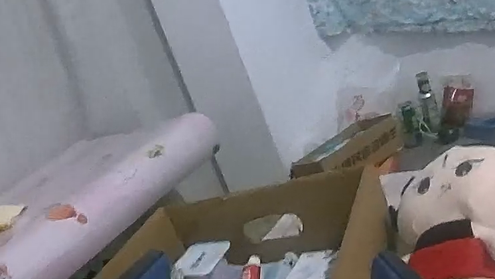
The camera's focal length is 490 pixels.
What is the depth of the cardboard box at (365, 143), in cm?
153.5
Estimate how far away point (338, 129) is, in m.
1.78
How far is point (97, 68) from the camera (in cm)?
142.1
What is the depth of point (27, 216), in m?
0.98
